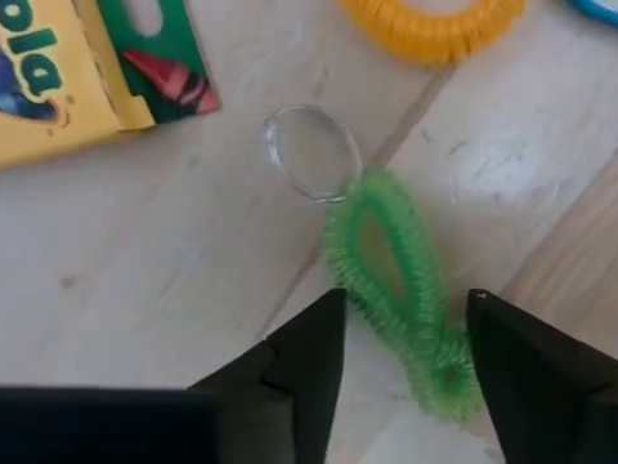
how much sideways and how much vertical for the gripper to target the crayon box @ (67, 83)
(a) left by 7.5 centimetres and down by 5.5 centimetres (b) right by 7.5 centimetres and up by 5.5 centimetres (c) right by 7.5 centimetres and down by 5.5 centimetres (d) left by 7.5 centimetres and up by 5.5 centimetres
d
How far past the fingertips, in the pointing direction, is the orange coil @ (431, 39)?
0.8 centimetres
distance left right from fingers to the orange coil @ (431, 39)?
right by 0.4 centimetres
